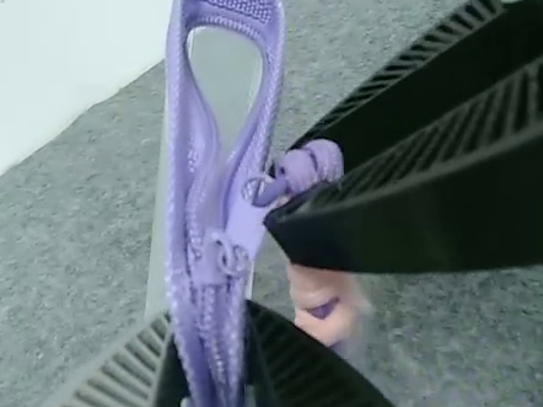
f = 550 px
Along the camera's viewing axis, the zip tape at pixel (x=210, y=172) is 0.13 m out.
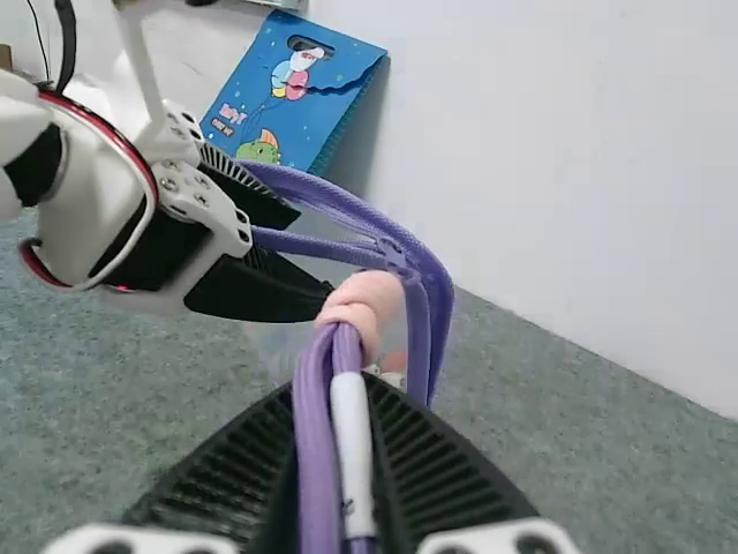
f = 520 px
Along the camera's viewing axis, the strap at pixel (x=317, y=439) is 0.10 m out.
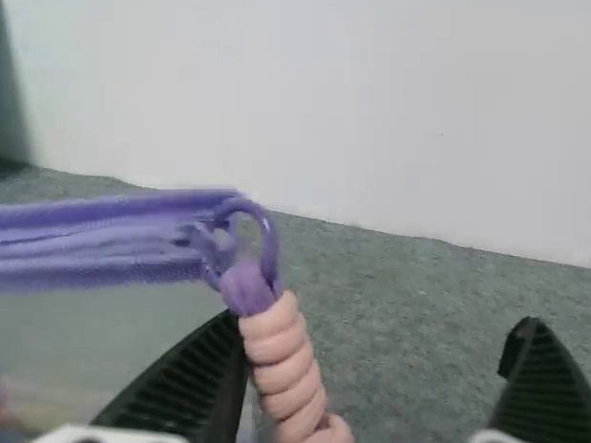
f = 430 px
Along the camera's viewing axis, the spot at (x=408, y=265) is 0.49 m out.
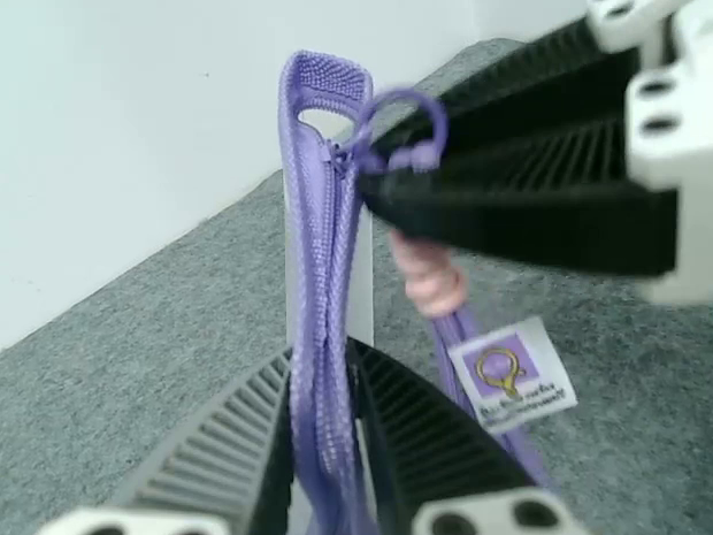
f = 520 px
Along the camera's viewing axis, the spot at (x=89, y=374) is 0.40 m out.
